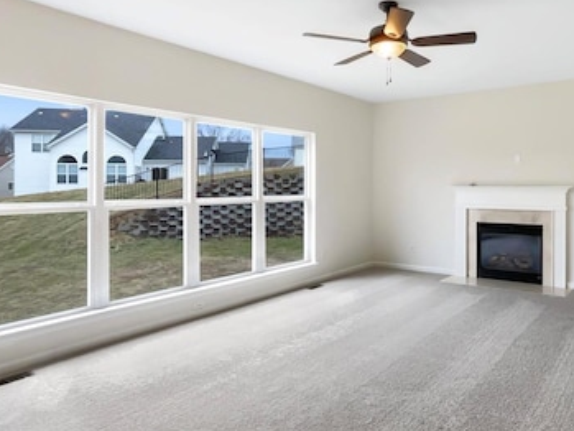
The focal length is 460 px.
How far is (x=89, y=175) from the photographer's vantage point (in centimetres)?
443

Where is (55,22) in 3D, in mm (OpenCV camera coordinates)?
(-1808, -1568, 3946)

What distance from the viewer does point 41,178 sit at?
13.8ft

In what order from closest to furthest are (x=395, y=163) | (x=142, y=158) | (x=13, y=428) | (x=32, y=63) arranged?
(x=13, y=428)
(x=32, y=63)
(x=142, y=158)
(x=395, y=163)

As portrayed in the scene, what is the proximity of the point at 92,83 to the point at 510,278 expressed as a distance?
5408 millimetres

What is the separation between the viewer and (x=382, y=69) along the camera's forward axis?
5.12 meters

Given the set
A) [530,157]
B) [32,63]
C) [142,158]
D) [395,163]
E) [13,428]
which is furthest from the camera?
[395,163]

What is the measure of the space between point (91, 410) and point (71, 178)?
199cm

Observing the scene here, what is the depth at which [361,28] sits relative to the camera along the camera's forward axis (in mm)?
3875

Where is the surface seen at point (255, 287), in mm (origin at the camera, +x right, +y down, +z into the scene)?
(-311, 810, 5742)

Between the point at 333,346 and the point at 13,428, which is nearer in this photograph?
the point at 13,428

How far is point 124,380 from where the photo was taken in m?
3.63

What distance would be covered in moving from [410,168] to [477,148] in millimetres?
1127

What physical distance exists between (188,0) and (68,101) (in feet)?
4.71

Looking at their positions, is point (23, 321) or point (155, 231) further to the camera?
point (155, 231)

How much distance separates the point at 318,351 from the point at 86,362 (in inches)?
69.1

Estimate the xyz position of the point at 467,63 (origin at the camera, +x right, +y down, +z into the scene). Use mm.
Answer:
(2014, -1694, 4724)

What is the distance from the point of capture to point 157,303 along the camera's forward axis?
4.80m

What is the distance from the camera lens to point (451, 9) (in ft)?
10.7

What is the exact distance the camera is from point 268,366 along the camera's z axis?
3706mm

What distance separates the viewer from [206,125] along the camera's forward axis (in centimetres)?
530

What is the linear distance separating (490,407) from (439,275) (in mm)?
3854

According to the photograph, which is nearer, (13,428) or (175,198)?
(13,428)
